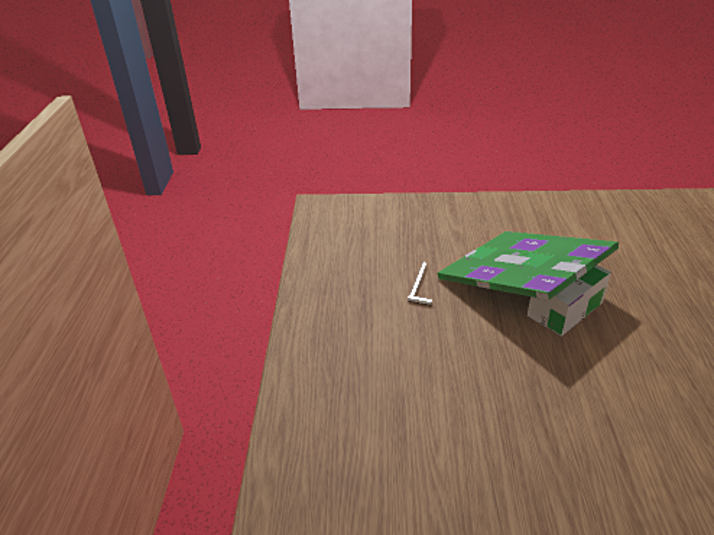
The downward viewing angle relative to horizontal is 37 deg.
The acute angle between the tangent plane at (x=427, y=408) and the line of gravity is 90 deg.
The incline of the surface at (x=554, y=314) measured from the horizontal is 90 deg.
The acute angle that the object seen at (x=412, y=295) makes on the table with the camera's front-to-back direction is 20 deg.
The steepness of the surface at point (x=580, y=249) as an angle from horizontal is 22 deg.
